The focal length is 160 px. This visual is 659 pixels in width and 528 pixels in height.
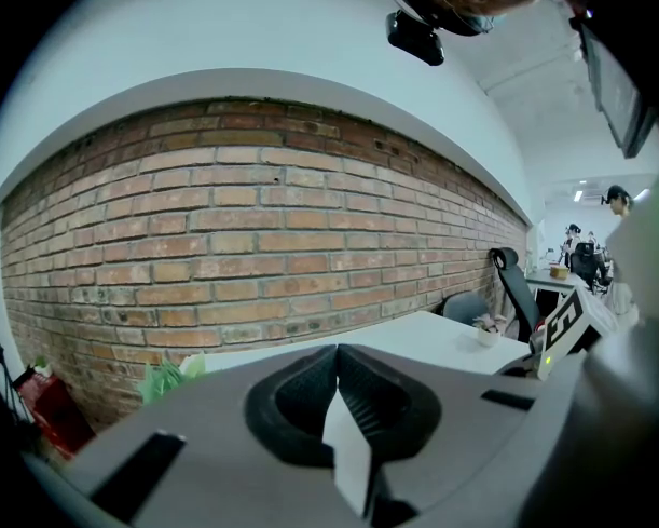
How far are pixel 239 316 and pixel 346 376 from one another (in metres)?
0.368

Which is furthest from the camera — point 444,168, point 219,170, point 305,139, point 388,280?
point 444,168

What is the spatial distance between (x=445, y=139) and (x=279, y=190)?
626 millimetres

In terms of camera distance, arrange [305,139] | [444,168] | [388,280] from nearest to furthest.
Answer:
[305,139], [388,280], [444,168]

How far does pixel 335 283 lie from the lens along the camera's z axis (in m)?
0.453

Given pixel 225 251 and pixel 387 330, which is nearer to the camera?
pixel 225 251

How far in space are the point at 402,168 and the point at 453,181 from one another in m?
0.369

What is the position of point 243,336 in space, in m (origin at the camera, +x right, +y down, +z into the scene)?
(-0.223, 0.185, 0.372)

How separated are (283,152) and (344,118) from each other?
10.04 inches

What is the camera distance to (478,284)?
0.776m

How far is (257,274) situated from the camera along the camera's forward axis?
1.250 ft

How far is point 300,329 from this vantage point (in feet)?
1.390

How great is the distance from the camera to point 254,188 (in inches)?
14.45

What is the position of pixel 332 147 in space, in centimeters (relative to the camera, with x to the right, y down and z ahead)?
(0.8, -34.9, 42.8)

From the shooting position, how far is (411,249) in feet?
1.798

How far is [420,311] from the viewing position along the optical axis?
1.889ft

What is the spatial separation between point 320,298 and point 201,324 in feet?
1.055

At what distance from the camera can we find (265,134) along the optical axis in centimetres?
36.2

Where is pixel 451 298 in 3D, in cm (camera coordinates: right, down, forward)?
(52.6, 14.8, 59.3)

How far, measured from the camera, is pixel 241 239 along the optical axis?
1.197 ft

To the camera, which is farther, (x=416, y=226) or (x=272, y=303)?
(x=416, y=226)

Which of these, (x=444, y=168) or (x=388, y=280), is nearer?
(x=388, y=280)

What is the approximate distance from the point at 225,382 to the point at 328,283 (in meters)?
0.392
